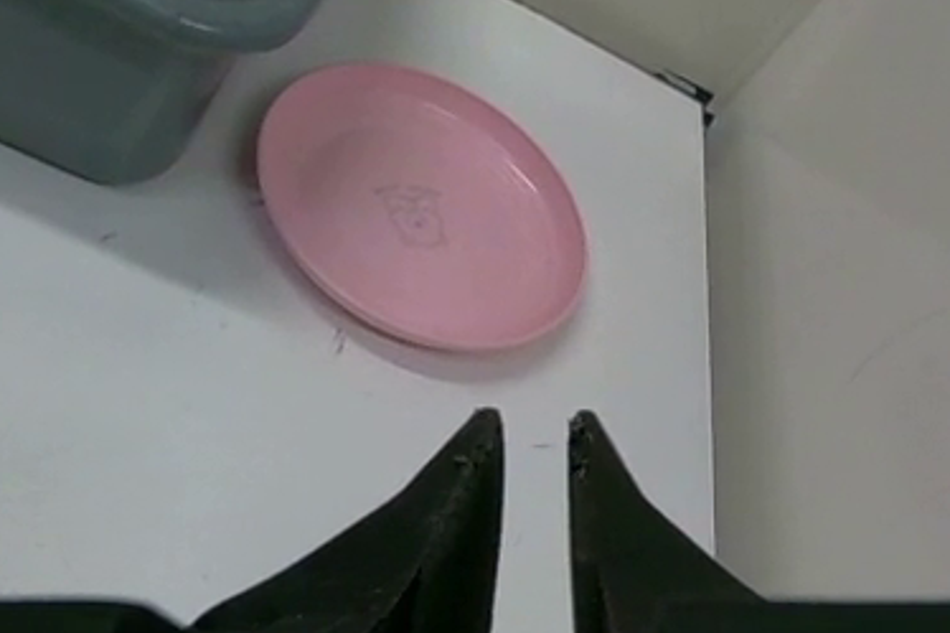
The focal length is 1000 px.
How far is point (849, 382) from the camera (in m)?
0.559
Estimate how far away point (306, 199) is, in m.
0.540
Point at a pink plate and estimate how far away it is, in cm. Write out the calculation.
Position in the image: (417, 207)
Edge pixels: (270, 114), (574, 304)
Size in pixels = sqrt((574 - 270)^2 + (304 - 114)^2) = 358 px
Physical size: about 20.1 cm
Depth = focal length * physical size / size in pixels = 1000 * 20.1 / 358 = 56.1 cm
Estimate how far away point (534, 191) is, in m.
0.640
